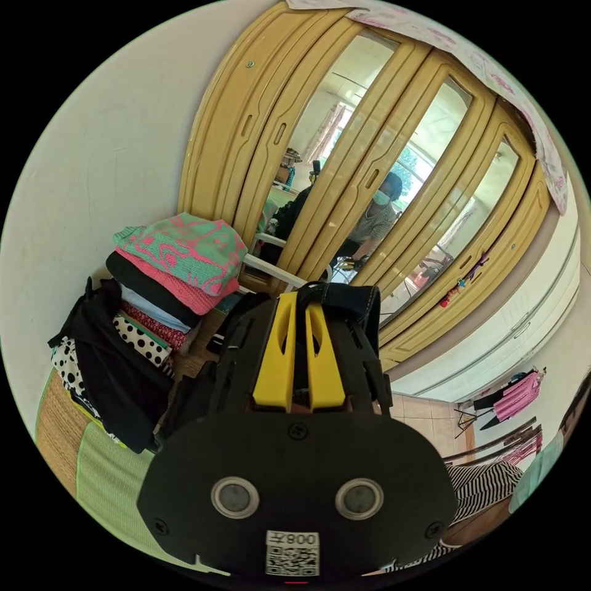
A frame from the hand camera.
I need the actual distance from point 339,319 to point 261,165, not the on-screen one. roughly 33.6in
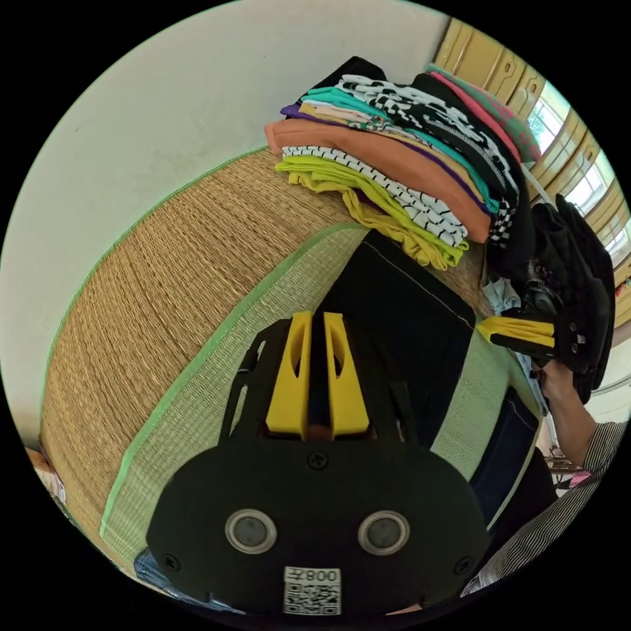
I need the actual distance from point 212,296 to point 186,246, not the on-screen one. roughly 4.3in
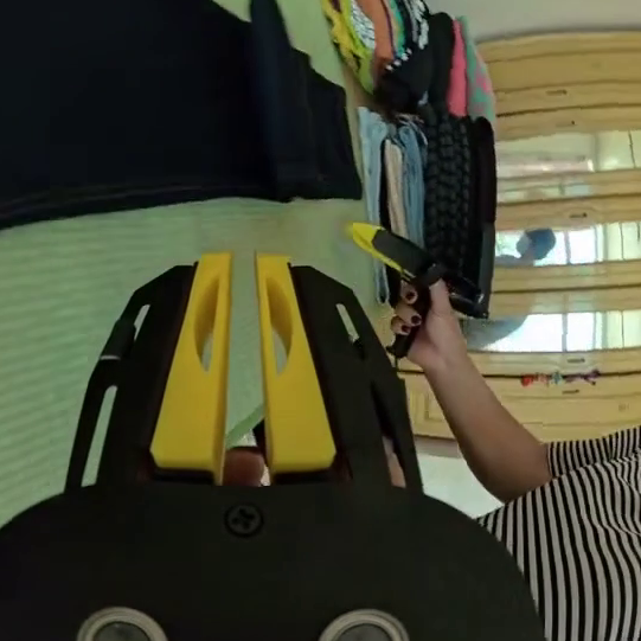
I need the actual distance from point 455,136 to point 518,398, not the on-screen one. roughly 72.2in
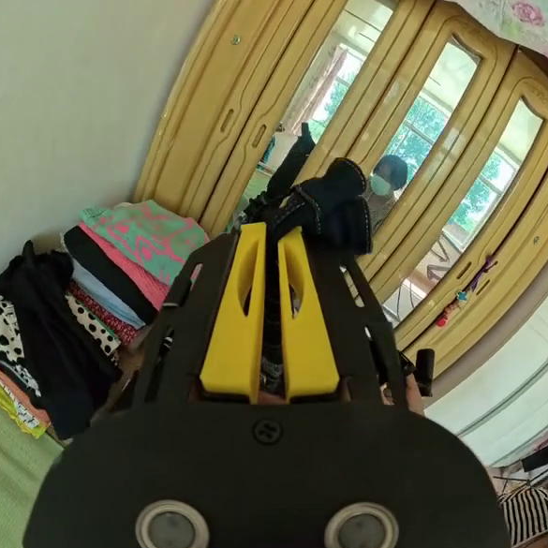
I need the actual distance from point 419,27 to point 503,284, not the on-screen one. roughly 58.5in
